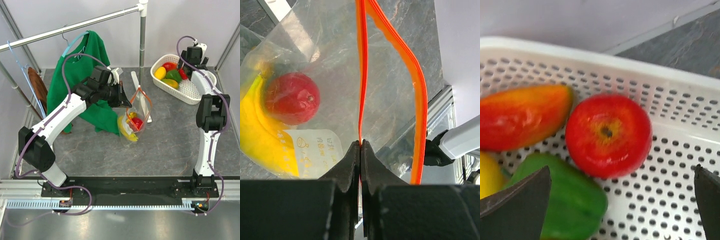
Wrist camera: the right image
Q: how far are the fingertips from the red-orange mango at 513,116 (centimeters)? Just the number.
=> 13.1
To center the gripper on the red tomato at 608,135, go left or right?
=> left
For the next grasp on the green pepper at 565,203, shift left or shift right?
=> left
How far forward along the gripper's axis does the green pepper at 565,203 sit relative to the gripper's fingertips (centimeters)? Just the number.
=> 1.4
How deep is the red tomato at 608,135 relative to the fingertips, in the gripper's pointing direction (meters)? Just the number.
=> 0.057
